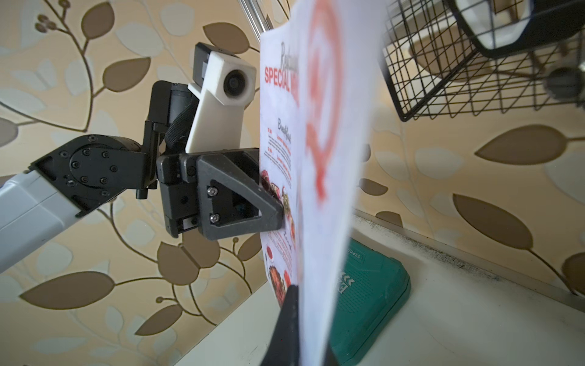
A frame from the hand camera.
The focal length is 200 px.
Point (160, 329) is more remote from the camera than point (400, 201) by 7.4 centimetres.
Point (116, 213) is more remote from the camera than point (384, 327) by 13.6 centimetres.
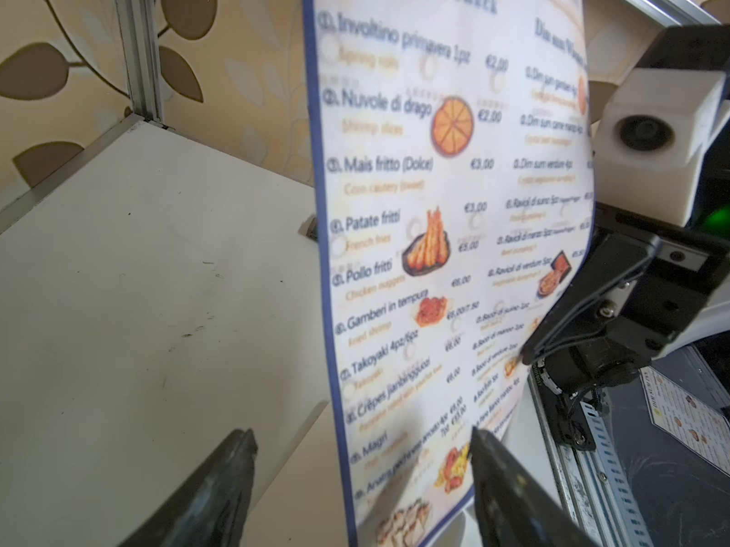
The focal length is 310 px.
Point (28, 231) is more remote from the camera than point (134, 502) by 8.8 centimetres.
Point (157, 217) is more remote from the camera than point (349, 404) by 32.0 centimetres.
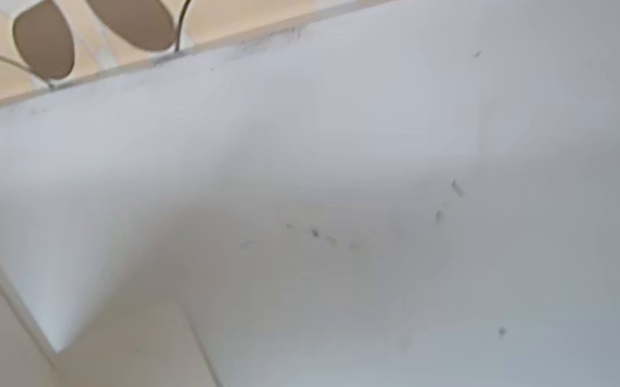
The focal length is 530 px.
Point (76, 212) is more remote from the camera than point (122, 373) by 9.4 centimetres.
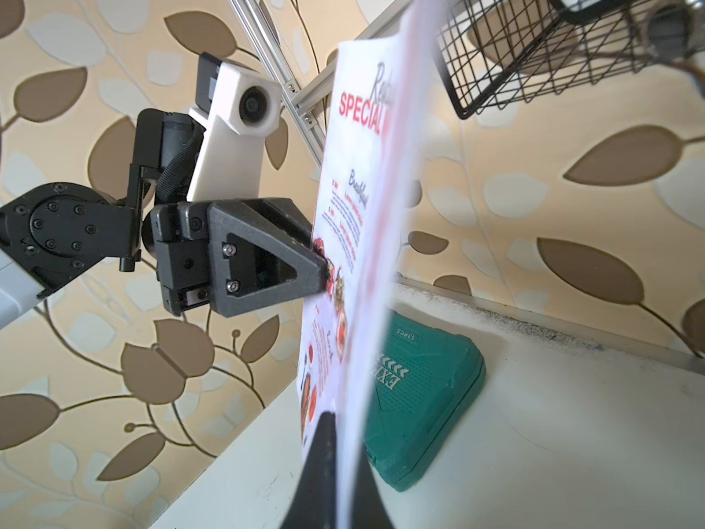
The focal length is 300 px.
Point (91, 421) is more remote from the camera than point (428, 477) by 13.4 centimetres.
